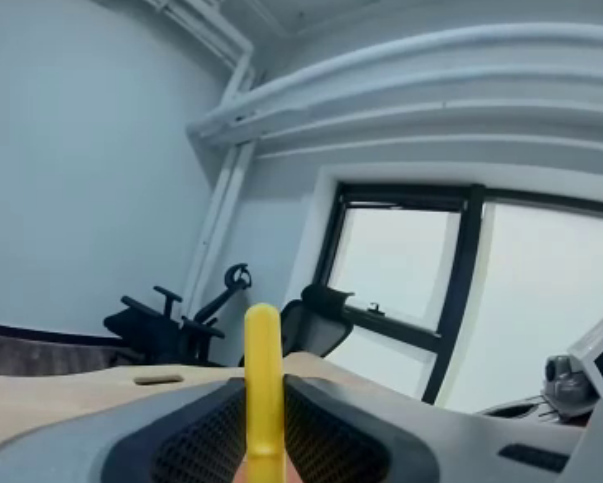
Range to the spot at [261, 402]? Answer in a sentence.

From the lens, the spot at [261, 402] is about 0.3 feet away.

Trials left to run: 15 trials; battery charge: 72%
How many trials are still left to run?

15 trials

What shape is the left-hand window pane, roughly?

Rectangular

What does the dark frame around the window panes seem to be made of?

It seems to be made of black-painted metal.

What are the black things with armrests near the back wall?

Office chairs

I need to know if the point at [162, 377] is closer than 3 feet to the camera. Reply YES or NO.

YES

